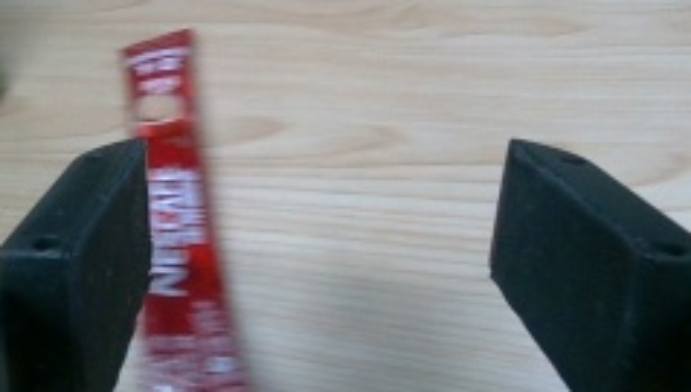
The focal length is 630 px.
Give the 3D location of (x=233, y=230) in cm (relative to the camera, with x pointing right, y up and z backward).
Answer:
(-3.2, -1.0, -17.5)

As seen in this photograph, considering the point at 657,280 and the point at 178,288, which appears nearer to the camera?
the point at 657,280

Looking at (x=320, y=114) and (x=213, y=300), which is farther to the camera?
(x=320, y=114)

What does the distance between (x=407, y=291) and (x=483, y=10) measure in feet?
0.397

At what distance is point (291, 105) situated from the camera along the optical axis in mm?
204

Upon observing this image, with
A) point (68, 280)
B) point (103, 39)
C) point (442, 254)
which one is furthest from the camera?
point (103, 39)

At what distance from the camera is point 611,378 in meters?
0.080

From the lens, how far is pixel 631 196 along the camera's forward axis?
8.7 cm

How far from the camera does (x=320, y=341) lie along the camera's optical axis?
15.5 centimetres

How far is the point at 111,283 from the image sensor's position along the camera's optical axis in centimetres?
8.0

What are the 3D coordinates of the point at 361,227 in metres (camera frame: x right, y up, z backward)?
(0.004, -0.009, -0.176)

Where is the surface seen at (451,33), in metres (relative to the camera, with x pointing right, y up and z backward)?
(0.036, 0.058, -0.227)

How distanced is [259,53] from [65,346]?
16.6cm

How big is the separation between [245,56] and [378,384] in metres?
0.124

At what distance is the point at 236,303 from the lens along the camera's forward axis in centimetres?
16.1

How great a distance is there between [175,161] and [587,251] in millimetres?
121

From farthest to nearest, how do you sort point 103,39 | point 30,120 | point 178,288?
point 103,39 > point 30,120 > point 178,288

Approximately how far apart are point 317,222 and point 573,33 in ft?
0.387

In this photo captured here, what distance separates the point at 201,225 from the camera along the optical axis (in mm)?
164

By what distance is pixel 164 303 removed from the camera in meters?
0.148

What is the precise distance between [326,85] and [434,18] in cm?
5.2

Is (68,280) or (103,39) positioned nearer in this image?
(68,280)

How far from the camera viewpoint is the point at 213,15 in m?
0.235
